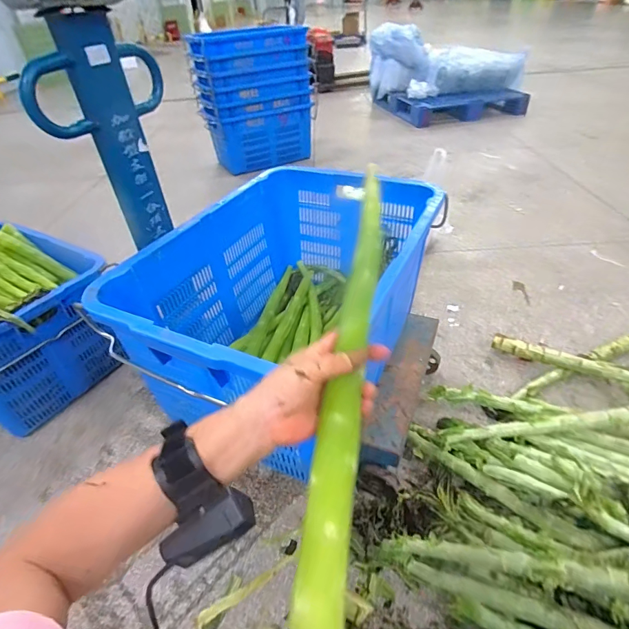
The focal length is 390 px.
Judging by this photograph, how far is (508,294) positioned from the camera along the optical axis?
4.874 ft

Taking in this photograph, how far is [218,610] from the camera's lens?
76.8cm

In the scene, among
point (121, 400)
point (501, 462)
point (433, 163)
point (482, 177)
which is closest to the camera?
point (501, 462)

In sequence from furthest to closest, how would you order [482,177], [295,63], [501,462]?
[295,63] > [482,177] > [501,462]

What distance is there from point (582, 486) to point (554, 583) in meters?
0.17

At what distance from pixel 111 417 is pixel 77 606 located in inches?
20.27

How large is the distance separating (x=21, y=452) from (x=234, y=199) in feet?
3.15

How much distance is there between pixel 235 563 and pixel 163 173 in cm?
219.7

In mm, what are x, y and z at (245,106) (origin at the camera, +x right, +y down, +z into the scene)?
(-431, -1308, 2482)

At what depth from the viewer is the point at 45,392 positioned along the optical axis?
3.699 ft

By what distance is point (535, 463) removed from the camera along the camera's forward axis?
33.91 inches

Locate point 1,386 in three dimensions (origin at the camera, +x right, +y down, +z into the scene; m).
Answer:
(-0.807, 0.184, 1.019)

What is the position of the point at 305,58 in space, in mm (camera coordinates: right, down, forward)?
(-54, -1596, 2457)

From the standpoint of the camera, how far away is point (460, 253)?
1717 millimetres

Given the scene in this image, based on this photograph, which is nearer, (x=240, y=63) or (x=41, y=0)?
(x=41, y=0)

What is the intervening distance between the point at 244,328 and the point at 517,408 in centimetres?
72.7

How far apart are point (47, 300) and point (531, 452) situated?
1.25m

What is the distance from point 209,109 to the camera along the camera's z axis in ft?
8.04

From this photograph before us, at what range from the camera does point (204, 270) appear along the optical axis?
91.1 centimetres

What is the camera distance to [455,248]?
175.0cm

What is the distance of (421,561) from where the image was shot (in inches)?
31.87

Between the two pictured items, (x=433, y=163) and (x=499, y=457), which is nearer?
(x=499, y=457)
